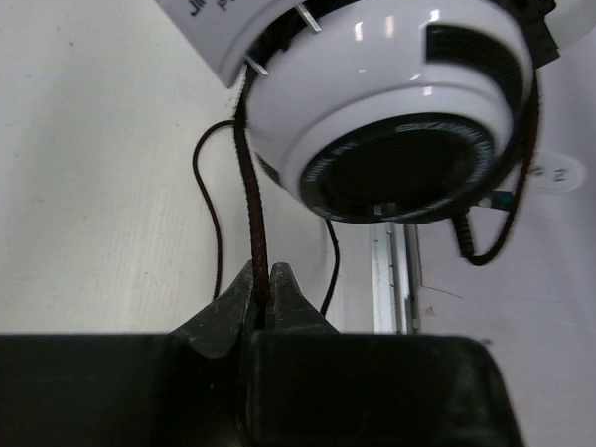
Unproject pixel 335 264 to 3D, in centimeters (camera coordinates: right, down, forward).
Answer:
(3.3, 3.7, 35.1)

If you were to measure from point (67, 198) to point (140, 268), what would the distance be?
86mm

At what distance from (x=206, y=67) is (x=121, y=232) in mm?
191

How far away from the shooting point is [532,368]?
1.187 ft

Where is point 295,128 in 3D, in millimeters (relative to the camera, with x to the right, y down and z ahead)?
(-1, -31, 130)

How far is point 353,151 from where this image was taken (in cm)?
13.2

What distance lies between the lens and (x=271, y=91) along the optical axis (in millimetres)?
127

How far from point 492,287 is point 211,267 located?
26.9cm

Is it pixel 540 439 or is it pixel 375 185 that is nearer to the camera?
pixel 375 185

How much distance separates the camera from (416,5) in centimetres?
11.0

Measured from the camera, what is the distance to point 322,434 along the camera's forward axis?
0.097 feet

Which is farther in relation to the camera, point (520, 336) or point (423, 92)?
point (520, 336)

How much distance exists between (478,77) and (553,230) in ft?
1.259

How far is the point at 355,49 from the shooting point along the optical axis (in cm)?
11.3

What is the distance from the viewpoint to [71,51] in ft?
1.187

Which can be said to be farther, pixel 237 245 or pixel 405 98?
pixel 237 245

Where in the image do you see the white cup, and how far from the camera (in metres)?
(390, 95), 0.117 metres

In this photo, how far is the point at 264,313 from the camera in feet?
0.308

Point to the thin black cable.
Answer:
[252, 209]
